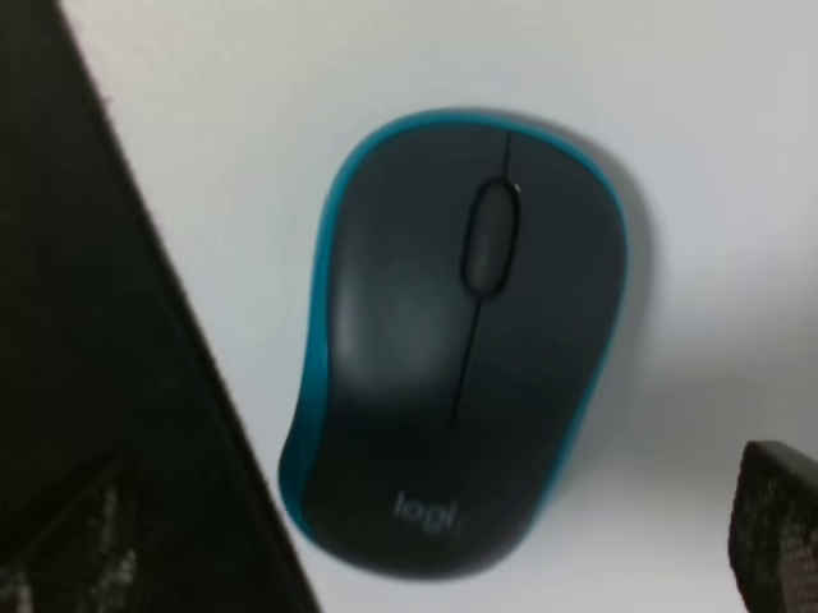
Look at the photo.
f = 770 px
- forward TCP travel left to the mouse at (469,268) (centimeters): 2.4
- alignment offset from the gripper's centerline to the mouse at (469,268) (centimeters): 0.6 to the right / 3.1 up
